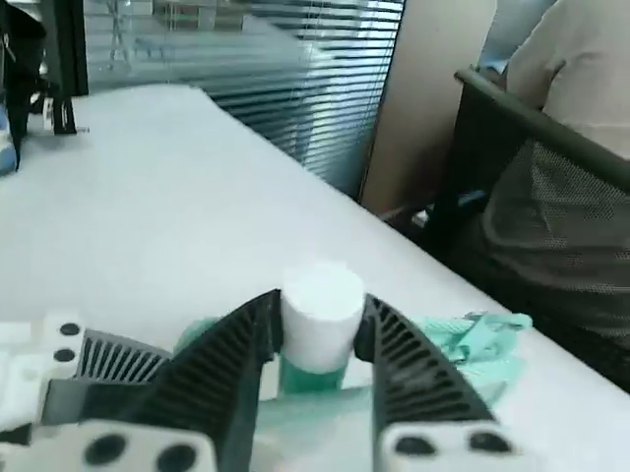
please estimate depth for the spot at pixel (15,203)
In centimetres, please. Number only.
42.5
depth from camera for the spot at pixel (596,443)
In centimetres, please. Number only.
36.9
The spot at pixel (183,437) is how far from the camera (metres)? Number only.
0.079
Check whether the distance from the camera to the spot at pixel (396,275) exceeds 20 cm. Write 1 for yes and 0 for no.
1
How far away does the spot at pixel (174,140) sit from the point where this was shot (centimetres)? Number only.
58.3
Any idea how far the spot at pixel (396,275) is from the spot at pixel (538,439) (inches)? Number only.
7.5
